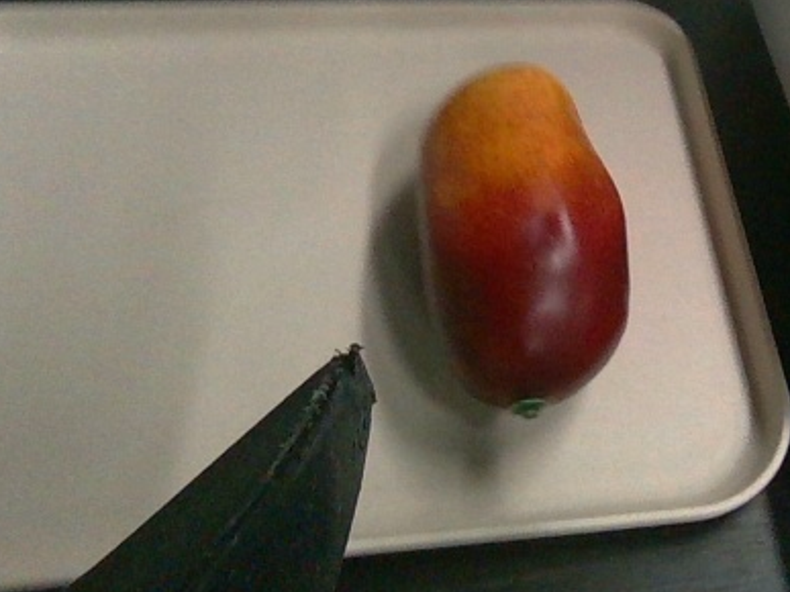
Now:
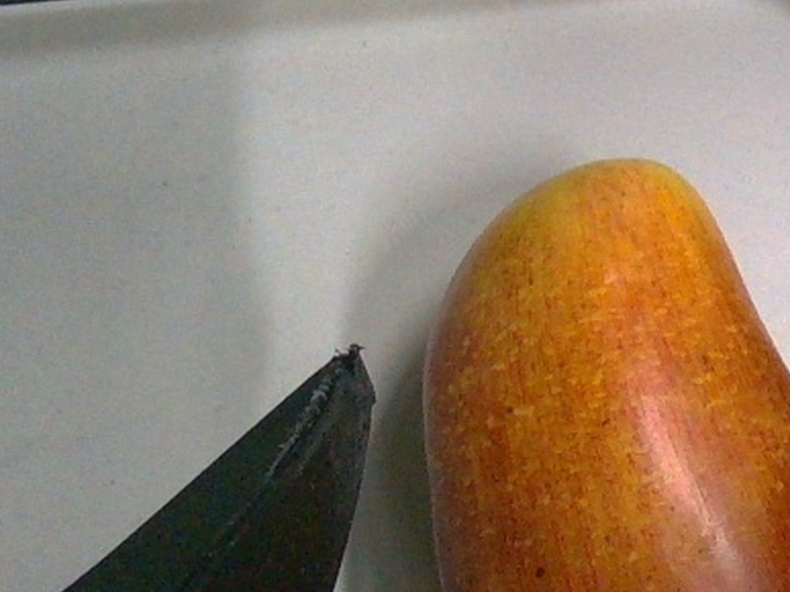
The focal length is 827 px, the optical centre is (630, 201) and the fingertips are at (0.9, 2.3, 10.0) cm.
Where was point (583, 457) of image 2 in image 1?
[496, 180]
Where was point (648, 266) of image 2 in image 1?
[536, 105]
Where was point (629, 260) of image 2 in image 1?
[527, 102]
